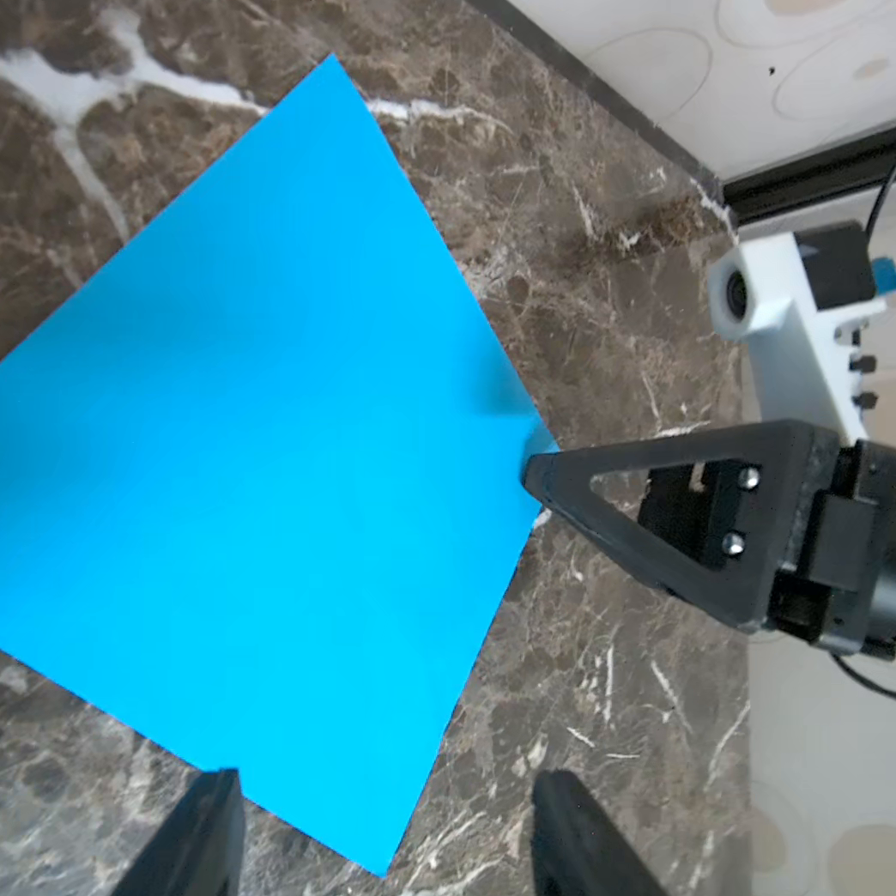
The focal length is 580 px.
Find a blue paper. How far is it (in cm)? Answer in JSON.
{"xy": [216, 505], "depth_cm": 16.5}
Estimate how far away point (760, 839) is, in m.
0.53
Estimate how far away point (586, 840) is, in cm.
7.6
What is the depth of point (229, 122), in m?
0.17
